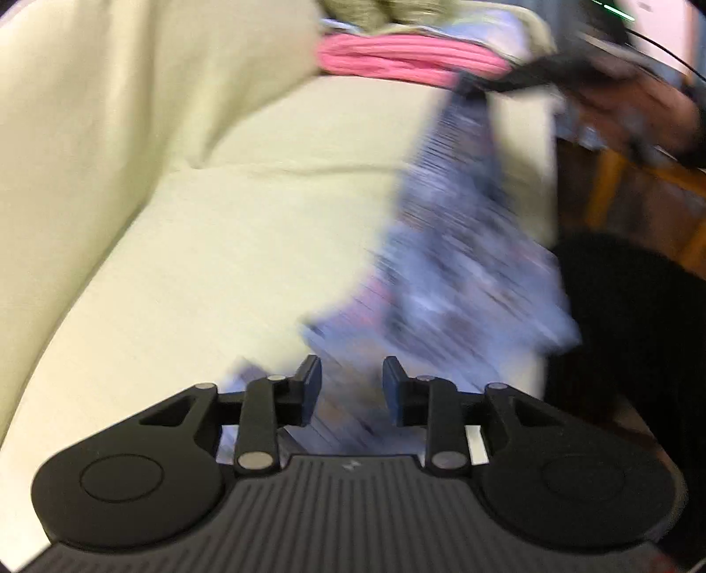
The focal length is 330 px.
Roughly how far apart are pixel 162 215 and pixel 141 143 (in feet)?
0.401

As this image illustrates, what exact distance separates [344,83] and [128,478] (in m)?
0.750

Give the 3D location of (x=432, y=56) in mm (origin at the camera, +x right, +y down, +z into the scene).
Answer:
(157, -486, 535)

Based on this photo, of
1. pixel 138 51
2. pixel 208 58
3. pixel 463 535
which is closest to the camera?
pixel 463 535

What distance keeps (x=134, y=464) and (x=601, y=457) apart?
0.329 feet

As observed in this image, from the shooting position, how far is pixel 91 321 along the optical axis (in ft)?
1.143

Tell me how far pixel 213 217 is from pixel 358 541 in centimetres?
44.0

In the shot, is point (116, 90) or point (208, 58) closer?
point (116, 90)

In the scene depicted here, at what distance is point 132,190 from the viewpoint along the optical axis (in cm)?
40.0

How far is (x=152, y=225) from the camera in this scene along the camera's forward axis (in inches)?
16.99

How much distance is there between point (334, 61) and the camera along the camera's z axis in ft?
2.008

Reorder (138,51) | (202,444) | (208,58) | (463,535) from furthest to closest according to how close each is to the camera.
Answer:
(208,58) > (138,51) > (202,444) > (463,535)

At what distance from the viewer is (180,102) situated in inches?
16.24

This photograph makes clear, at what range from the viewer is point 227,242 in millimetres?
378

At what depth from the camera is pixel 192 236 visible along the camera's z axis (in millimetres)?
397

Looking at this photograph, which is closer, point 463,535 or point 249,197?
point 463,535

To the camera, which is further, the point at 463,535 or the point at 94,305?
the point at 94,305

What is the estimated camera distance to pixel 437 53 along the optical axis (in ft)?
1.725

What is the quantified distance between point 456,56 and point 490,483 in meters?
0.715

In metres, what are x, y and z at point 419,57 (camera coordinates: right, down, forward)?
(0.133, -0.491, 0.546)

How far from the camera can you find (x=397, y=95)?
0.540 metres

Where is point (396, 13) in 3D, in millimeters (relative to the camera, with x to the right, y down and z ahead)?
(96, -653, 556)

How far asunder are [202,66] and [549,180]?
1.850 feet
